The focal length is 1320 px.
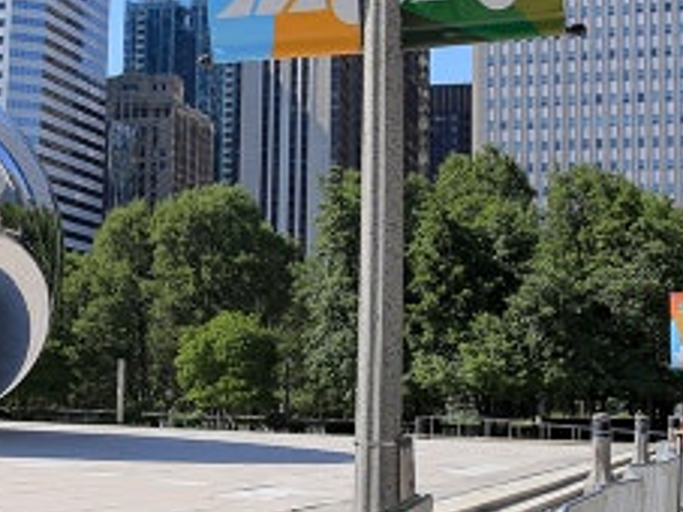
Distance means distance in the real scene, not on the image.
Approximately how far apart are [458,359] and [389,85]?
4776cm

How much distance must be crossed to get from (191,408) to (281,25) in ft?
187

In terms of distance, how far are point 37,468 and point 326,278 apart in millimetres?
40263

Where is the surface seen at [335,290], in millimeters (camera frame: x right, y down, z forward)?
(-298, 1449, 56137)

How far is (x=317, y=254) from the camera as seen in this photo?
61.0m

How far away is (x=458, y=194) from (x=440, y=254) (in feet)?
36.4

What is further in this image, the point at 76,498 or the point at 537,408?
the point at 537,408

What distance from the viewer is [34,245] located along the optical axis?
2184cm

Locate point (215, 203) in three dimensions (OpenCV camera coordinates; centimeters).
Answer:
(-666, -278, 6934)

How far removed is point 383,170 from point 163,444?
2287 centimetres

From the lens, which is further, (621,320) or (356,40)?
(621,320)

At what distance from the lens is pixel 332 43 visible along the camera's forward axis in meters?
6.20

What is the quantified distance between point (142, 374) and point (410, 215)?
694 inches

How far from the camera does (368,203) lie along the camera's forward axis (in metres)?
5.70

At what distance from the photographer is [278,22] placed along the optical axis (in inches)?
251

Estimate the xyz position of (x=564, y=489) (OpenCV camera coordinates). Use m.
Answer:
(3.26, 3.46, 20.43)

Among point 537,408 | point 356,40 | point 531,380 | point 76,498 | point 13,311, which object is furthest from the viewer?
point 537,408

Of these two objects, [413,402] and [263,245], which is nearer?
[413,402]

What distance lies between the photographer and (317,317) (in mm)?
57482

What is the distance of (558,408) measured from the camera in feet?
221

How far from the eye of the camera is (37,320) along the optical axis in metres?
23.0

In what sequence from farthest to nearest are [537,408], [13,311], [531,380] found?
1. [537,408]
2. [531,380]
3. [13,311]

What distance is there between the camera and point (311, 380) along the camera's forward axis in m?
59.7
